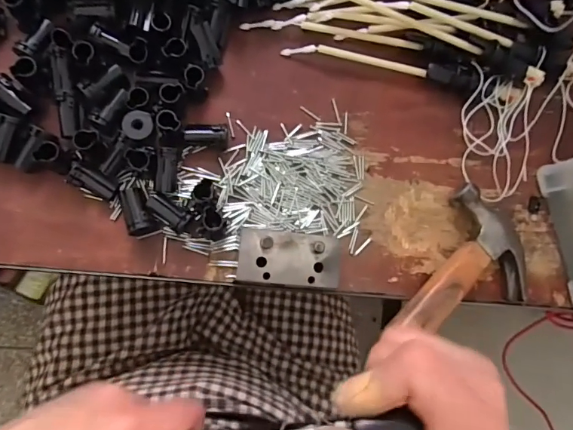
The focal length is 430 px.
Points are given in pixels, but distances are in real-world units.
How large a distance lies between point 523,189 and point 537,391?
1.008 feet

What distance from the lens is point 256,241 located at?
32.9cm

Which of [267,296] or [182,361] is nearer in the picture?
[182,361]

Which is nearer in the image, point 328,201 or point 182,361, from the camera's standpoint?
point 328,201

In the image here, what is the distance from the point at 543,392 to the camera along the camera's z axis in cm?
55.7

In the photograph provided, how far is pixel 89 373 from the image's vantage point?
42.1 cm

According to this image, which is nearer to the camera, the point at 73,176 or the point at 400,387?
the point at 400,387

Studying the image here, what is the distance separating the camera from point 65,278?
0.46 m

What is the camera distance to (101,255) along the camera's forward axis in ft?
1.14

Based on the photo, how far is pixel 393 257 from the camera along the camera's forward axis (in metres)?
0.39

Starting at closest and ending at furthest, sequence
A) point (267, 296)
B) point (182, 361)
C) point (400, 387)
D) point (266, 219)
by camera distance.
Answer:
point (400, 387) → point (266, 219) → point (182, 361) → point (267, 296)

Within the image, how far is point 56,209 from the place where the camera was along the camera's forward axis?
0.34m

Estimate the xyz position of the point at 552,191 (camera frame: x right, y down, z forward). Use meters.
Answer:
(0.249, -0.022, 0.407)

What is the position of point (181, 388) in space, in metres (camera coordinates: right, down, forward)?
(-0.093, 0.154, 0.386)

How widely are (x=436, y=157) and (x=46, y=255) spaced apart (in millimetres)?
344

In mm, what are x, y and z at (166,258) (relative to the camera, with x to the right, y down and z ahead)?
(-96, 35, 351)

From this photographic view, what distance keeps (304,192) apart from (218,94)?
0.11 m

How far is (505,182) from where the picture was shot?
41.4 centimetres

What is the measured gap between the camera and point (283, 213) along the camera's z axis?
370 mm

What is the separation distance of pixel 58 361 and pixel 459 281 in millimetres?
390

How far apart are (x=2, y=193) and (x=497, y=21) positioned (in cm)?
44.9

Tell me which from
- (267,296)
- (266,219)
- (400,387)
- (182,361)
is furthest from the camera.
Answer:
(267,296)

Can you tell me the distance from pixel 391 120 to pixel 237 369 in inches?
11.33
